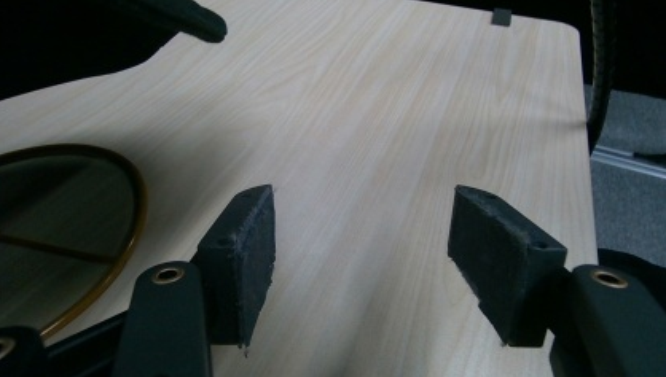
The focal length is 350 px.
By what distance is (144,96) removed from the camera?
0.300m

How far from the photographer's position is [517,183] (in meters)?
0.230

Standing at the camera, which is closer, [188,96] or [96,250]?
[96,250]

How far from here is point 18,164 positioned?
239 mm

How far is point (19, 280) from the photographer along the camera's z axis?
0.180 metres

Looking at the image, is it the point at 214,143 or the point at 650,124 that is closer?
the point at 214,143

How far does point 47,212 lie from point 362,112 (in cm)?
22.6

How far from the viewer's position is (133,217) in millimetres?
208

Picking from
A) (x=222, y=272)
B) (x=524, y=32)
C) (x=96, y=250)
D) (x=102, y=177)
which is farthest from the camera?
(x=524, y=32)

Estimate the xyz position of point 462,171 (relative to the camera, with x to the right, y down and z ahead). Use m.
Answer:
(0.089, -0.012, 0.238)

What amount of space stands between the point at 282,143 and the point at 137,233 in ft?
0.367

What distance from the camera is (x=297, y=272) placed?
0.185 metres

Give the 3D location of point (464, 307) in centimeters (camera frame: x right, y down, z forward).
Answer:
(6.5, 6.0, 17.2)

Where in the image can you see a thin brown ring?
[129,205]

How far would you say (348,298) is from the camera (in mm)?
175

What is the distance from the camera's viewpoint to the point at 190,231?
20.3cm

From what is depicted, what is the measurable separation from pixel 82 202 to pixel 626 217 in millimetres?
1299

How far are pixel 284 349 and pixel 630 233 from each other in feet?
3.893
